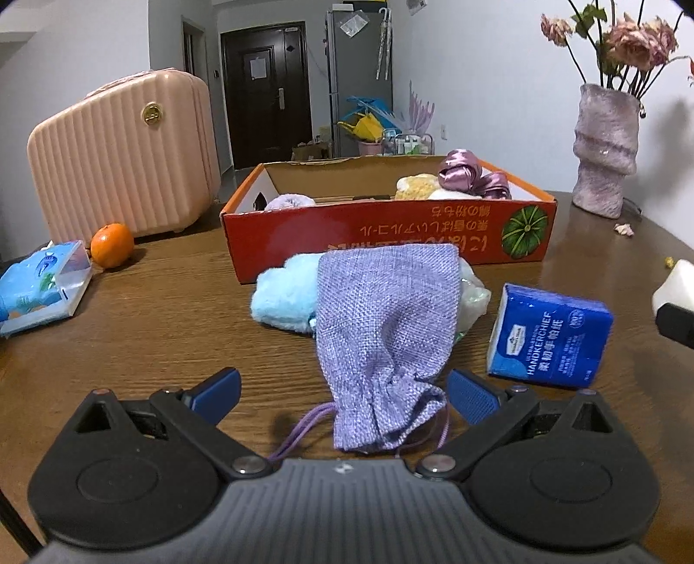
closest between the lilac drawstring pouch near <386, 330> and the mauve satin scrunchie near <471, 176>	The lilac drawstring pouch
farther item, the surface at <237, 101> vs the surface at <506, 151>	The surface at <237, 101>
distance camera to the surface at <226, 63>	346.4 centimetres
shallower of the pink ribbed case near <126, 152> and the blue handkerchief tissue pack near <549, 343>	The blue handkerchief tissue pack
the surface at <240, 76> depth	361.0 centimetres
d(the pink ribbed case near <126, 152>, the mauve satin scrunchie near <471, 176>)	44.0 centimetres
